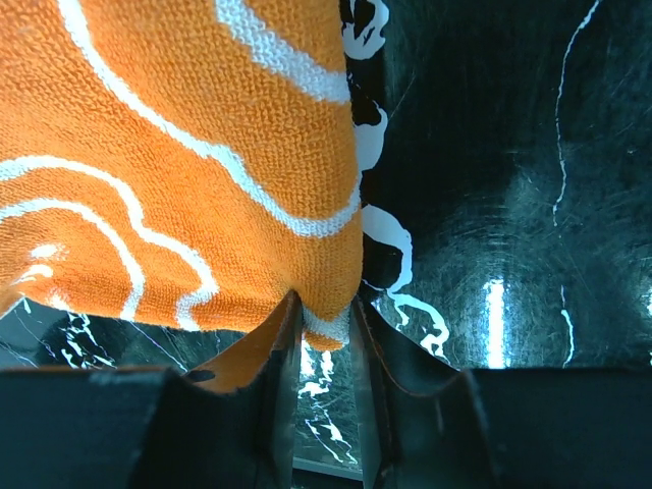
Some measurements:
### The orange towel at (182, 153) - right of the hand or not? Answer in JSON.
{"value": false}

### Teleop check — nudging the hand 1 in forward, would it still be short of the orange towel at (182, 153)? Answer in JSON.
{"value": false}

